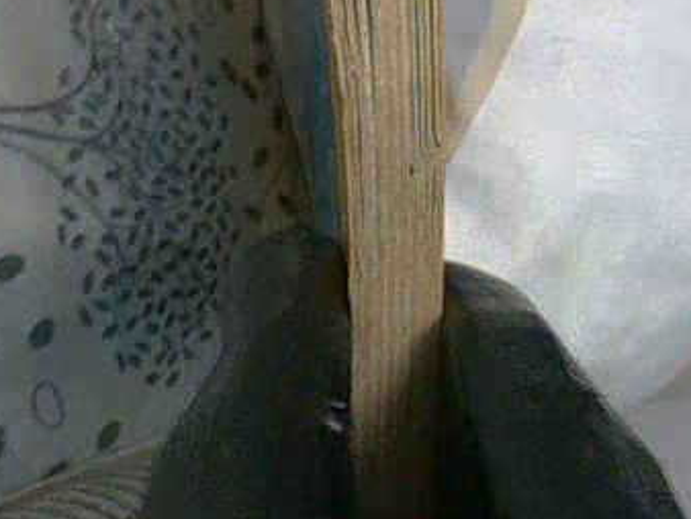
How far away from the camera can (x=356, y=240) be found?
3.04 inches

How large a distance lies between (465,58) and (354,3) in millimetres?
144

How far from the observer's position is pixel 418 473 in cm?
8.1

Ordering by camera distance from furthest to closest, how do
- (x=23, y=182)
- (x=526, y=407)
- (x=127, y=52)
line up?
(x=127, y=52)
(x=23, y=182)
(x=526, y=407)

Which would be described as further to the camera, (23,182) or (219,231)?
(219,231)

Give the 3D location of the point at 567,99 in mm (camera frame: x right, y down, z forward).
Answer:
(55, -40, 210)

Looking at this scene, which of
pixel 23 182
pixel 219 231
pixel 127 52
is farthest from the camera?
pixel 219 231

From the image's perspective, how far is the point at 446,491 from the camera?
0.076 metres

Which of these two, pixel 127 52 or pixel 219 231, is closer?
pixel 127 52

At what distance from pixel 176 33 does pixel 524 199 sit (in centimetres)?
9.7

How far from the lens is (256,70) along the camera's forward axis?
0.239 metres

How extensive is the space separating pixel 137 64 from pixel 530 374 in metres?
0.151

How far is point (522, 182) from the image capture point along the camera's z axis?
212mm

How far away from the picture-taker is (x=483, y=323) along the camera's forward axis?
76 mm

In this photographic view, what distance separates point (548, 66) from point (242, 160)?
0.084m

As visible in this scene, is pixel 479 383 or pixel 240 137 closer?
pixel 479 383

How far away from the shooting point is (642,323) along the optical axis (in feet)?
0.769

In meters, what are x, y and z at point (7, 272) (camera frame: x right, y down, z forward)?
(-0.064, 0.003, 0.158)

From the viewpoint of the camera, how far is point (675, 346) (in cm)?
24.9

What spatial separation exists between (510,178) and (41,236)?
11.3cm

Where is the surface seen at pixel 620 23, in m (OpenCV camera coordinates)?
(0.068, -0.059, 0.209)

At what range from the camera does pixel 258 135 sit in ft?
0.777

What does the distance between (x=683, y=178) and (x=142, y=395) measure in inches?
5.70
